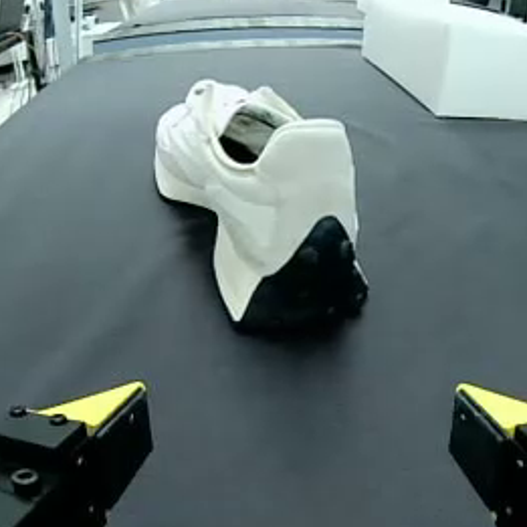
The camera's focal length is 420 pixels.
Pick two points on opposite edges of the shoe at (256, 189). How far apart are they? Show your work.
Actual size ~ 15.3 cm
Edge pixels: (245, 89), (272, 330)
Apparent size = sqrt((272 - 245)**2 + (330 - 89)**2) = 243 px
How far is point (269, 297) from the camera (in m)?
0.239
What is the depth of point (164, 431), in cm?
19.3
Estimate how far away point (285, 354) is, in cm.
23.9
